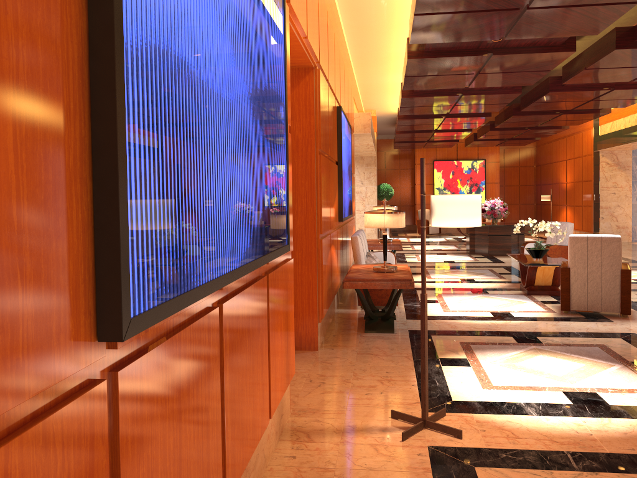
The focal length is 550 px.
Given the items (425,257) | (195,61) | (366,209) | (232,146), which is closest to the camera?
(195,61)

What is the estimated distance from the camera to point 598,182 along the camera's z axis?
652 inches

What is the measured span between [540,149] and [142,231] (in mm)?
23471

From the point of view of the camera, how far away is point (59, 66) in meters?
1.03

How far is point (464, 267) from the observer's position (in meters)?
11.0

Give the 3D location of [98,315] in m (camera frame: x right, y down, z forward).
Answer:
(-0.46, 0.20, 1.14)

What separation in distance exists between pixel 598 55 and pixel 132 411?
26.7 ft

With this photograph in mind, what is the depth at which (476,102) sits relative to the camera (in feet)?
35.7

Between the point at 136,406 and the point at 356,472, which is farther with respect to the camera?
the point at 356,472

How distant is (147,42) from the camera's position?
4.22 ft

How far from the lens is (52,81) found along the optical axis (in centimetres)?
100

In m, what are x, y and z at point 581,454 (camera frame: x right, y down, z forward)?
(1.44, 1.30, 3.02)

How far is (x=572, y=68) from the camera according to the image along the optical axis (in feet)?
28.6

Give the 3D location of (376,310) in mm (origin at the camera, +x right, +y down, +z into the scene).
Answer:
(666, 1087, 6382)

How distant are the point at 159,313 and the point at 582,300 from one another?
629 centimetres

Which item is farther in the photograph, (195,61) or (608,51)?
(608,51)

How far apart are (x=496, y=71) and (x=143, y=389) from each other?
7933mm

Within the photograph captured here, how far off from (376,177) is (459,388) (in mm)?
13454

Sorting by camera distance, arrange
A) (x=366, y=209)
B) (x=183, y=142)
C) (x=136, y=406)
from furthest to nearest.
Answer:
(x=366, y=209)
(x=183, y=142)
(x=136, y=406)

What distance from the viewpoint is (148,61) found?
1292mm

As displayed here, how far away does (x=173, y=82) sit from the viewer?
1.44 meters

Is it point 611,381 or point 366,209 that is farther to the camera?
point 366,209

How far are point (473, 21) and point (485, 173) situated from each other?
16.3 m
